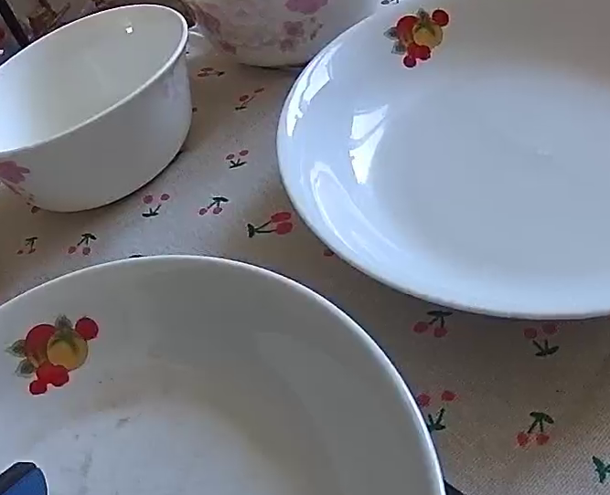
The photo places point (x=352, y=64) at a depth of 27.3 centimetres.
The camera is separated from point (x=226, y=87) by 33.2 centimetres.
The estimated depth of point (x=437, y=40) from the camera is 28.5 centimetres.
